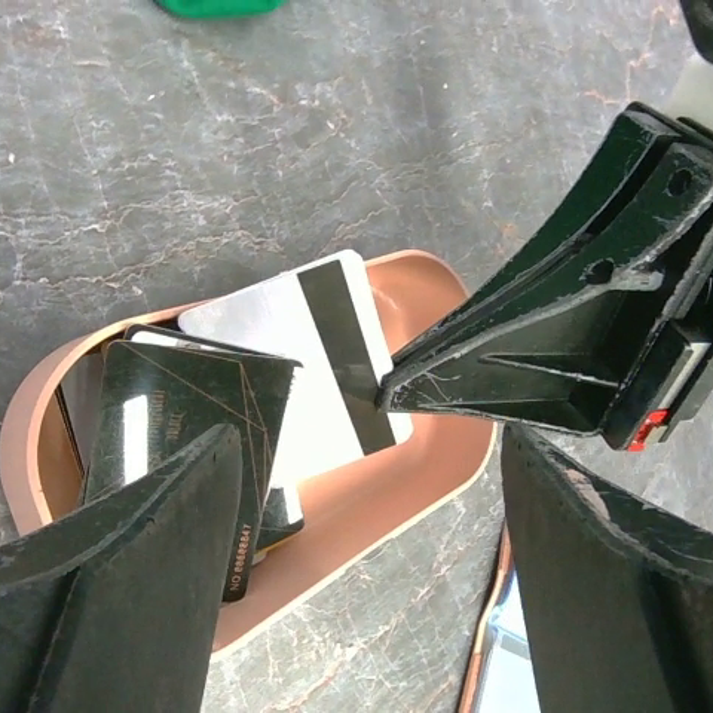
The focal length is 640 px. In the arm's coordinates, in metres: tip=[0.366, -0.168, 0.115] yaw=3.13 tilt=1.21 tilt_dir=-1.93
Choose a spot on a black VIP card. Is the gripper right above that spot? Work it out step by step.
Black VIP card: at (176, 389)
Where the gripper would land: (258, 448)
Offset right in the image ~ -0.023 m
Offset up in the image ~ 0.015 m
Image right, in the arm's axes = (cos(yaw), sin(yaw)) = (cos(3.13), sin(3.13)) = (-1.000, 0.012)
Image up, in the arm's axes = (-sin(yaw), cos(yaw)) = (-0.012, -1.000)
Move = offset right * image right + offset up * image up = -0.023 * (-1.000, 0.012) + 0.015 * (-0.012, -1.000) = (0.023, -0.015) m
Target = tip + move = (0.366, -0.168) + (0.023, -0.015) = (0.389, -0.183) m
Distance to move = sqrt(0.023**2 + (-0.015)**2) = 0.027 m
Lined up (within 0.02 m)? 0.027 >= 0.02, so no
